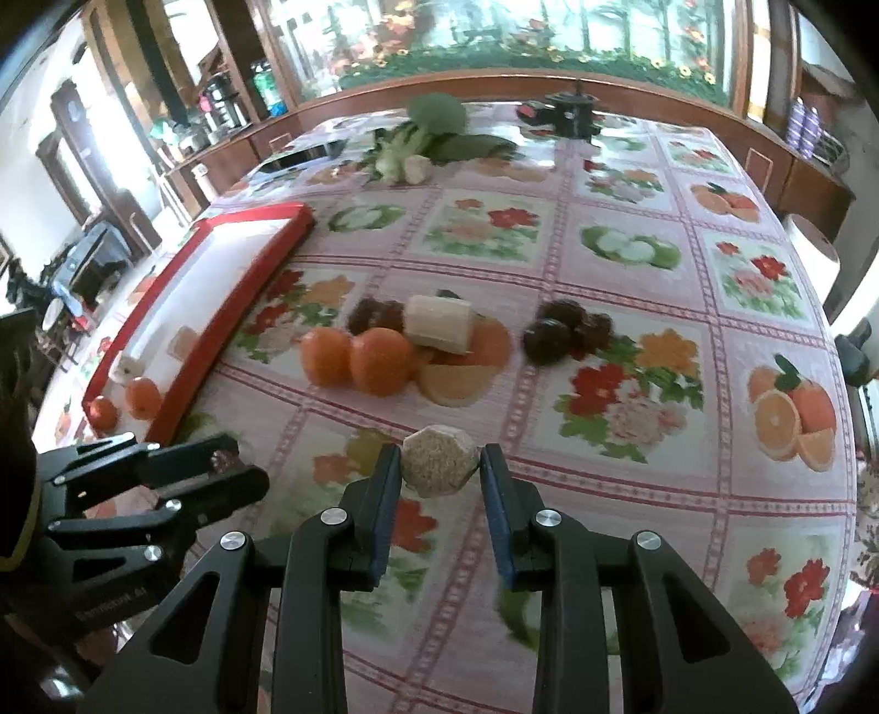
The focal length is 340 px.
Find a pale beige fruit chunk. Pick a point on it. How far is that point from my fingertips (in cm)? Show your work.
Where the fingertips would meet: at (439, 459), depth ≈ 12.9 cm
Pale beige fruit chunk: at (438, 460), depth ≈ 11.0 cm
Forward = object depth − fingertip depth = 11.0 − 12.9 = -1.9 cm
Right of the fingertips ≈ -0.1 cm
Down from the fingertips ≈ -0.5 cm
Straight-line distance = √(forward² + right² + down²) = √((-1.9)² + (-0.1)² + (-0.5)²) = 2.0 cm
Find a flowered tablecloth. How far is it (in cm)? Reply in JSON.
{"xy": [631, 439], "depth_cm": 14.9}
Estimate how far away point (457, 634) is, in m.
0.115
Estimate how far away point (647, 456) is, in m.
0.141
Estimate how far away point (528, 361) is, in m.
0.185
